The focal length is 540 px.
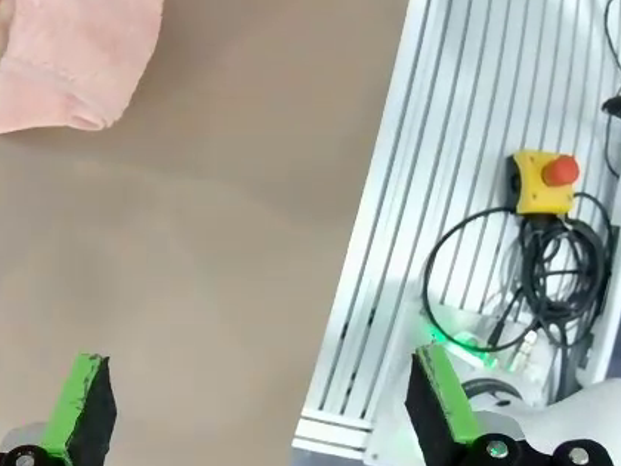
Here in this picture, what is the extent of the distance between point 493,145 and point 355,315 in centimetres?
30.0

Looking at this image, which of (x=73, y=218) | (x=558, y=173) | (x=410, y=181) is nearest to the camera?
(x=73, y=218)

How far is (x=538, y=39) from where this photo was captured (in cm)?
71.1

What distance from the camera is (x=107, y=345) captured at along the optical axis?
518 millimetres

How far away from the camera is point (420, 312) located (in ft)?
2.313

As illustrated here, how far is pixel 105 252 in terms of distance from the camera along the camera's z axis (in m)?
0.511

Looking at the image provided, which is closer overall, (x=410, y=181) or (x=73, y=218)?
(x=73, y=218)

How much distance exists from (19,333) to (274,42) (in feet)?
1.333

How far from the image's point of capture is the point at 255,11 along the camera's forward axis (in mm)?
516

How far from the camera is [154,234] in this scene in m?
0.517

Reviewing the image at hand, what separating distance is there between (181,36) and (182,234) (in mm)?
202

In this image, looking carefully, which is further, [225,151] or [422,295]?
[422,295]

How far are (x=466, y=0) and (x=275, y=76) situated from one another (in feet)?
1.152

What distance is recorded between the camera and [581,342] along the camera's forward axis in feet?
2.406

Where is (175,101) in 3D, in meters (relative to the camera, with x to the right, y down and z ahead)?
(-0.134, -0.131, 0.511)

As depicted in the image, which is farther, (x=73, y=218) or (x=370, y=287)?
(x=370, y=287)

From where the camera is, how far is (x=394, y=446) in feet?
2.310

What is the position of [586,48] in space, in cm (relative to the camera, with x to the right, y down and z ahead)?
(43.3, -28.0, 72.4)

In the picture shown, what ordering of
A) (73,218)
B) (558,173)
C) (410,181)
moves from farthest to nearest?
(410,181), (558,173), (73,218)

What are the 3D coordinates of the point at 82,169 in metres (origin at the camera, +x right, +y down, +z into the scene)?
(-0.229, -0.063, 0.502)

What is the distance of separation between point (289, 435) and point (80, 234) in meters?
0.305

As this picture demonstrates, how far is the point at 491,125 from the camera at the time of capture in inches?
27.87

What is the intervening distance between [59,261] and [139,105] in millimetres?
179
